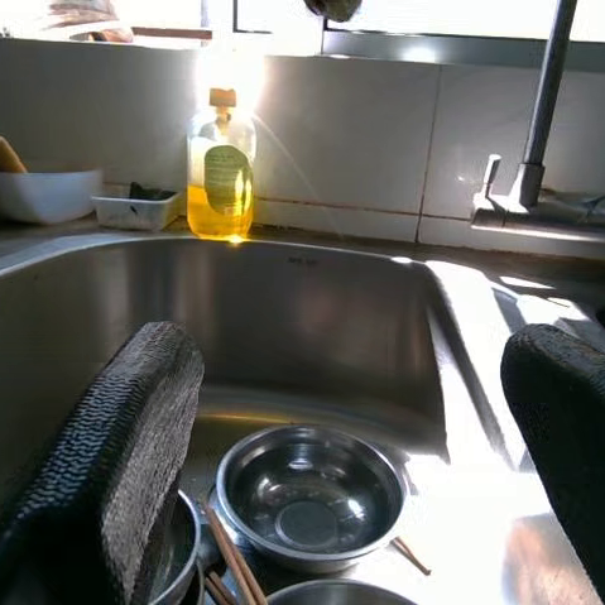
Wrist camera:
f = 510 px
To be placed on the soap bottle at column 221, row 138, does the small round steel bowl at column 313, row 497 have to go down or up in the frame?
Up
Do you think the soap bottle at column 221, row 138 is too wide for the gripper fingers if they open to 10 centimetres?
No
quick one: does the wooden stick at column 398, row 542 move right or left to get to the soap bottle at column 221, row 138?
Left
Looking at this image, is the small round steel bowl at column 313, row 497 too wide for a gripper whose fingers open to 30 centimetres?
No
